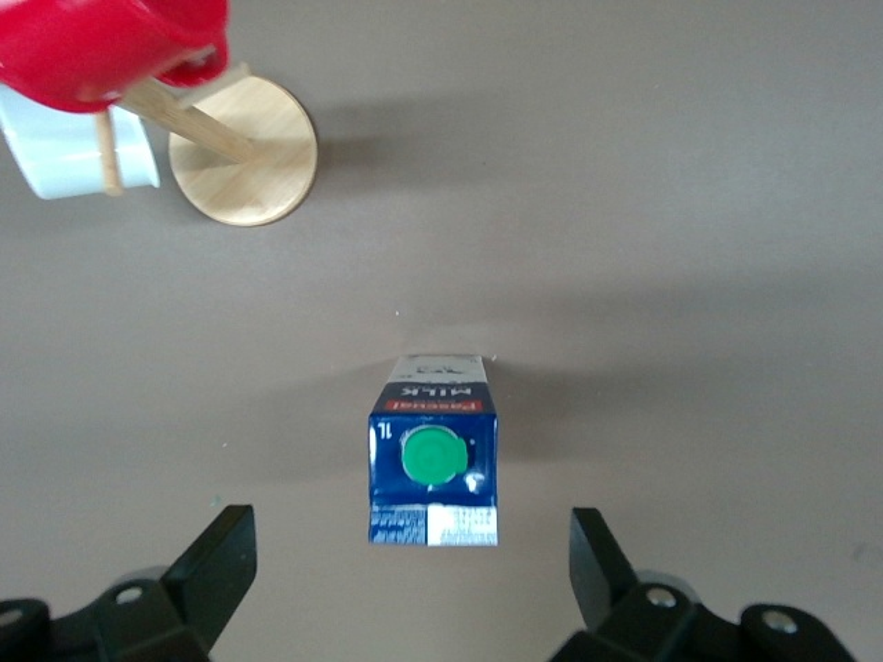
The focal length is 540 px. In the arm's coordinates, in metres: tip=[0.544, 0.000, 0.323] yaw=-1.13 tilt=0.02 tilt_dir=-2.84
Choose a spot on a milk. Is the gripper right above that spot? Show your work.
Milk: at (433, 466)
Where the gripper would land: (428, 421)
Error right in the picture ≈ 0.003 m
Error up in the picture ≈ -0.022 m
Picture right, in the arm's axes = (cos(yaw), sin(yaw)) = (cos(-1.13), sin(-1.13)) = (0.427, -0.904)
Picture up, in the arm's axes = (-sin(yaw), cos(yaw)) = (0.904, 0.427)
Move = error right · picture right + error up · picture up = 0.003 · (0.427, -0.904) + (-0.022) · (0.904, 0.427) = (-0.019, -0.012) m
Target = tip + move = (0.544, 0.000) + (-0.019, -0.012) = (0.525, -0.012) m
Length of the move = √((-0.019)² + (-0.012)²) = 0.022 m
Lined up (within 0.02 m)? 0.022 ≥ 0.02, so no
